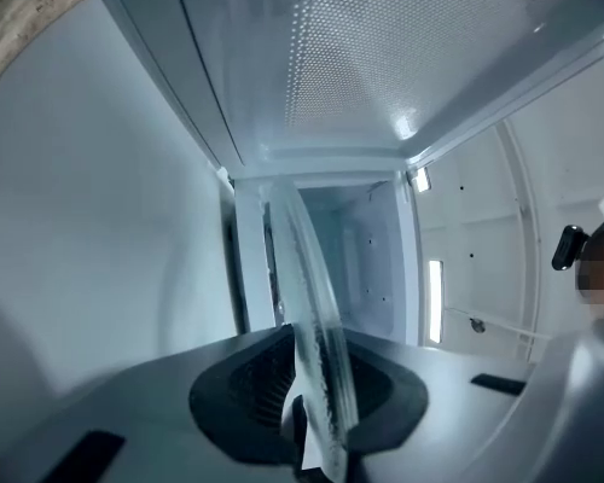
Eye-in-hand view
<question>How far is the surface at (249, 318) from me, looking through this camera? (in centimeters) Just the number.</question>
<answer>19.6</answer>
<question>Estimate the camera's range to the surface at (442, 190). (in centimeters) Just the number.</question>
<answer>17.4</answer>
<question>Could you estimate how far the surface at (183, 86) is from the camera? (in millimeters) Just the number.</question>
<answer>61</answer>
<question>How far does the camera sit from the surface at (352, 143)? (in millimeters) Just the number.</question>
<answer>152</answer>
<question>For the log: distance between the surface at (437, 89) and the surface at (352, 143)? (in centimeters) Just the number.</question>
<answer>8.4</answer>
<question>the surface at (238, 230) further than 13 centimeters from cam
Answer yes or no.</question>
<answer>Yes.</answer>
